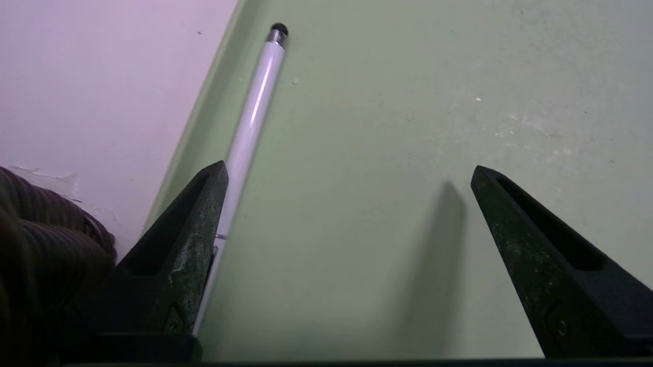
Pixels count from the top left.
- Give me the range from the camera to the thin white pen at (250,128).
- 0.138 m
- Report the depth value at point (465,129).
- 0.138 m
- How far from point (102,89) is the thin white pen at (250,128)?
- 0.074 m
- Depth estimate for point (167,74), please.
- 0.148 m
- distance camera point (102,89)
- 0.149 m
